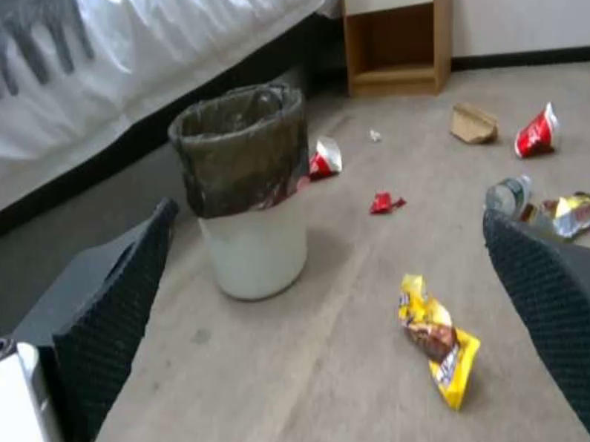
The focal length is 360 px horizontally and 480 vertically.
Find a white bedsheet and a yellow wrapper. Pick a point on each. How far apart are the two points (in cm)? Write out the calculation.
White bedsheet: pixel (170, 23), depth ~ 83.1 cm
Yellow wrapper: pixel (422, 314), depth ~ 56.2 cm
Gap across the image ~ 67.3 cm
Depth gap = 83.1 - 56.2 = 26.9 cm
Distance = sqrt(gap across the image**2 + depth gap**2) = sqrt(67.3**2 + 26.9**2) = 72.5 cm
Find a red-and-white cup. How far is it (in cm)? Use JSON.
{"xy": [536, 139], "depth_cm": 90.4}
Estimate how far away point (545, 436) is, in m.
0.413
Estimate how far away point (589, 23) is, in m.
1.354
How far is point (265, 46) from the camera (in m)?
1.194
